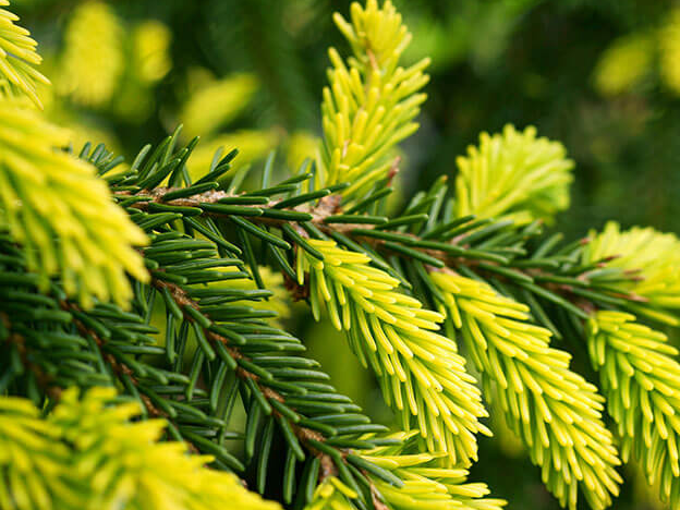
Range to the golden yellow new growth located at column 534, row 390?
Answer:
15.4 centimetres
Which has the larger distance to the camera, the point at column 122, row 471 or the point at column 402, row 344?
Answer:
the point at column 402, row 344
how far is the golden yellow new growth located at column 534, row 390 from the point at column 122, row 471 in real life
Answer:
7.3 centimetres
